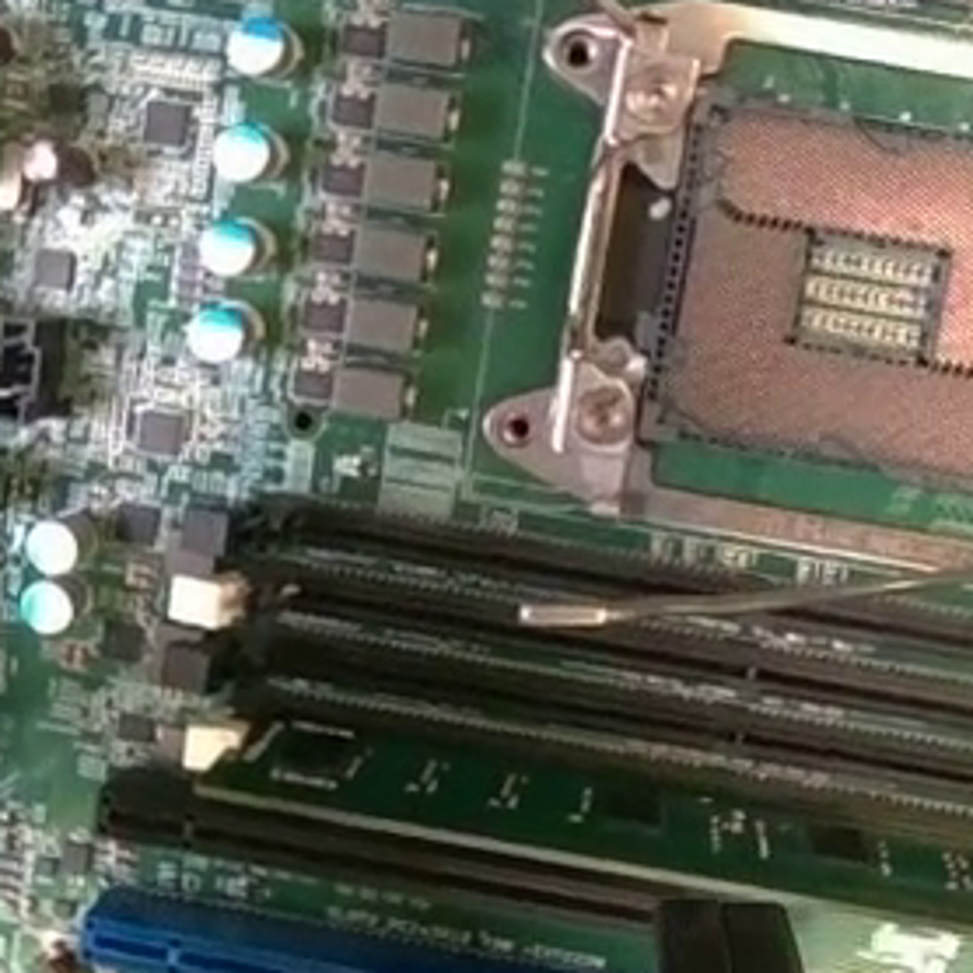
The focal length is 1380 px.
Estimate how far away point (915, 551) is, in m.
0.206
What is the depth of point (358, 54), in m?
0.202
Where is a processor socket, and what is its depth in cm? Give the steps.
Pixel: (873, 281)
Endpoints: (841, 460), (896, 129)
Apparent size = √((896 - 841)² + (460 - 129)²) = 336 px
Real size ≈ 4.9 cm
Distance from the camera = focal length · real size / apparent size = 1380 · 4.9 / 336 = 20.1 cm
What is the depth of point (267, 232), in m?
0.206
